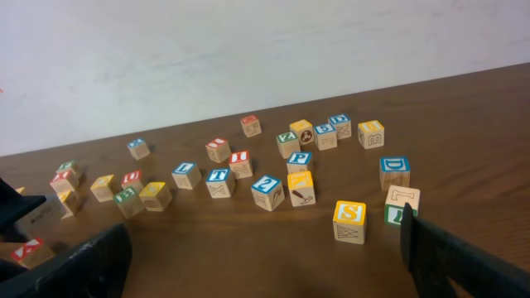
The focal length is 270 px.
(1) With image rows numbered from the top starting at zero, is the row number of the block at column 350, row 210 larger than that of the red-faced cube at column 240, row 164?
Solution: yes
(2) If the robot must leave behind whichever item appears nearer the bottom of the photo, which of the block at column 350, row 210 or the red-faced cube at column 240, row 164 does it take?
Solution: the red-faced cube
(3) To approach the block at column 350, row 210 from its side facing away from the gripper, should you come in from the left or right, in the camera's view?
Solution: right
(4) Viewing this image upside down (turned, not mirrored), which side of the red-faced cube at column 240, row 164 is the block at column 350, row 210 on, left or right?
Solution: left
